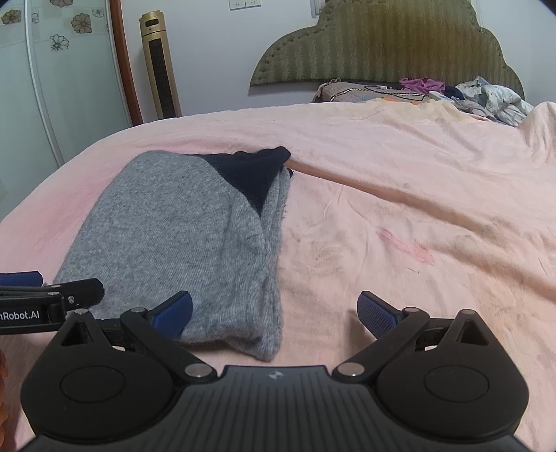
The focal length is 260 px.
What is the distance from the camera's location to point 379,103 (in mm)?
598

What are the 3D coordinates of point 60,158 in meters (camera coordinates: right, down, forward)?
(-0.876, -0.311, 0.757)

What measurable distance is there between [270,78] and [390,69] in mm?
703

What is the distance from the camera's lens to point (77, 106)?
0.83m

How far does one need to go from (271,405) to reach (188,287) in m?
0.12

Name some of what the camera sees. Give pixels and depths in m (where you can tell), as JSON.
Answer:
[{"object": "pink bedspread", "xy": [416, 208], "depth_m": 0.235}, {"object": "green headboard", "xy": [382, 41], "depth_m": 1.087}, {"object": "glass door", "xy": [45, 87]}, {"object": "pillow", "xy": [469, 94], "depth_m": 1.043}, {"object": "gold tower fan", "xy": [159, 66], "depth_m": 1.025}]

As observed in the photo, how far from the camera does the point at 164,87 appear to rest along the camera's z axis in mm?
1099

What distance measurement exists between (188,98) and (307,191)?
141.0 centimetres

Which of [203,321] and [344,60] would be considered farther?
[344,60]

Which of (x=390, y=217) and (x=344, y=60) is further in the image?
(x=344, y=60)

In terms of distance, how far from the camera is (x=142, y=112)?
53.04 inches

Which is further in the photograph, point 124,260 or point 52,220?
point 52,220

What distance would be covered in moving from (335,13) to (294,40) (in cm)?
29.3

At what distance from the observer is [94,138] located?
3.287 ft

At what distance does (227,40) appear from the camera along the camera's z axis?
1.14 meters

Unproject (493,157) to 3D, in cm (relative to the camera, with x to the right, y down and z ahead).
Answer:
(36.0, -12.8, 30.7)

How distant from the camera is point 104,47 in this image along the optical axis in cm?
94.8

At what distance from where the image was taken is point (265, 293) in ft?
0.47
